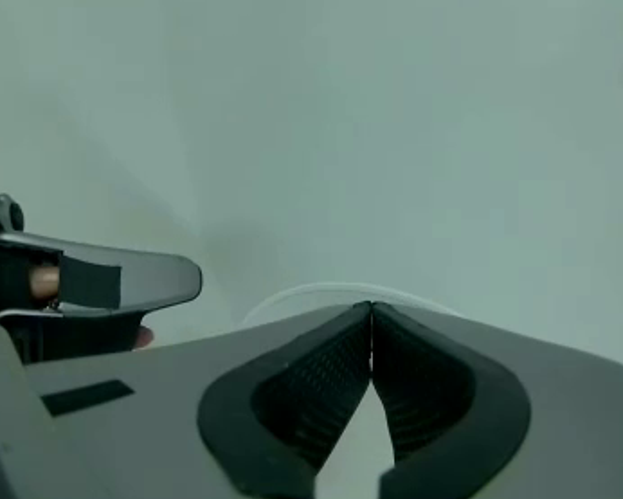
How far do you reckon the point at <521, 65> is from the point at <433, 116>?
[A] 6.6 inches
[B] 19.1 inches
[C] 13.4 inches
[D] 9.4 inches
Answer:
A
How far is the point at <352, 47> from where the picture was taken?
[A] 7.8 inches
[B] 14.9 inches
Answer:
B
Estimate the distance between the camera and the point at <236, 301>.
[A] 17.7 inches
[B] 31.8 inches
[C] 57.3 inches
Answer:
B
